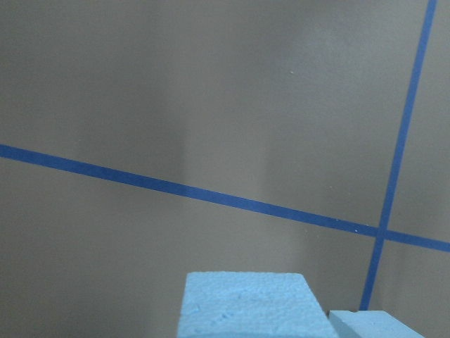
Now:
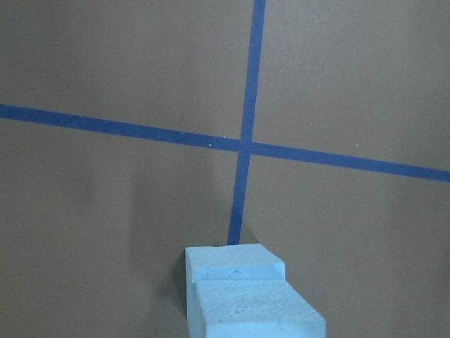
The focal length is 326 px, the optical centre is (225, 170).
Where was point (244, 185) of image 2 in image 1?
[377, 263]
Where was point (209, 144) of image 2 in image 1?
[355, 230]
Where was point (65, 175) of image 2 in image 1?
[248, 248]
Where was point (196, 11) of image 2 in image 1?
[358, 124]
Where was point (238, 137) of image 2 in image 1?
[377, 225]
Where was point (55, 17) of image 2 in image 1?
[255, 124]
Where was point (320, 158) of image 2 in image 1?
[435, 245]
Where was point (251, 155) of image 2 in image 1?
[384, 240]
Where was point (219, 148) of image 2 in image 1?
[362, 234]
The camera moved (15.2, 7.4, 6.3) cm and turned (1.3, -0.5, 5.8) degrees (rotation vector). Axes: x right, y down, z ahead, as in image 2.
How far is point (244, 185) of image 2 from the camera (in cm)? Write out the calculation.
Match in image 1: (377, 263)
Lens distortion: small
With the camera's turn undone = (377, 263) rotated by (-1.3, 0.5, -5.8) degrees = (391, 255)
Parallax in x = 391 - 244 = 147 px
Pixels from centre = 391 - 225 = 166 px
Depth = (focal length * move right - pixels from centre * move ahead) / parallax = (326 * 15.2 - 166 * 6.3) / 147 = (4955.2 - 1045.8) / 147 = 3909.4 / 147 = 26.6 cm
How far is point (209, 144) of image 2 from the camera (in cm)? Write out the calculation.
Match in image 1: (355, 230)
Lens distortion: small
With the camera's turn undone = (355, 230) rotated by (-1.3, 0.5, -5.8) degrees = (365, 224)
Parallax in x = 365 - 209 = 156 px
Pixels from centre = 365 - 225 = 140 px
Depth = (focal length * move right - pixels from centre * move ahead) / parallax = (326 * 15.2 - 140 * 6.3) / 156 = (4955.2 - 882) / 156 = 4073.2 / 156 = 26.1 cm
